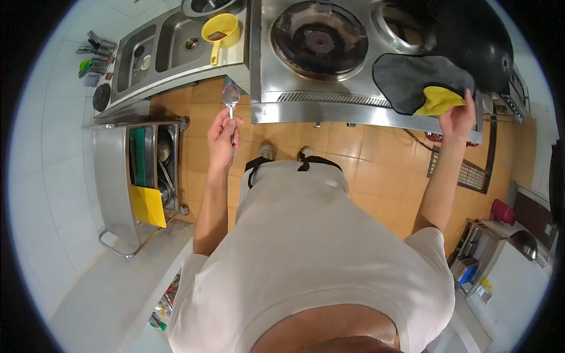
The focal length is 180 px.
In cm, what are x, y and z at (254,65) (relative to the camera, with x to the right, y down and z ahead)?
(-11.9, -44.2, 56.6)

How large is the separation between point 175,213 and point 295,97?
4.404 ft

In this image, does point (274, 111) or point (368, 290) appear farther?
point (274, 111)

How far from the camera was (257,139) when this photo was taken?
1.42m

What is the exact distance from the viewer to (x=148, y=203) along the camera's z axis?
3.361ft

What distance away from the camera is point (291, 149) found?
4.703 ft

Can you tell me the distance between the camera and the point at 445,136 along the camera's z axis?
0.27 metres

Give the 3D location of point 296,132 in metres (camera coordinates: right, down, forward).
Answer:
(0.078, -0.405, 1.370)

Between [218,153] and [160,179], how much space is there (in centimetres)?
131.2

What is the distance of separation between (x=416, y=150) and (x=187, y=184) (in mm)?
2261

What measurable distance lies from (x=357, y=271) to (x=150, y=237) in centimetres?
130.1

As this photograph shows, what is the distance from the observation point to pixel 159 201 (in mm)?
1030

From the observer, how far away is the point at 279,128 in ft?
4.39

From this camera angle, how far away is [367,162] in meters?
1.49

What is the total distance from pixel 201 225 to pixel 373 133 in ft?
4.85

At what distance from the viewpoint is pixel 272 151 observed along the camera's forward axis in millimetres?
1422

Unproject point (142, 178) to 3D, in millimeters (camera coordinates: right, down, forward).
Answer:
(-1015, -37, 984)

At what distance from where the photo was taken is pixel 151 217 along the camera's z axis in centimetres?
102.6

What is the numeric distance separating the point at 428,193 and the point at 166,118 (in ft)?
6.33
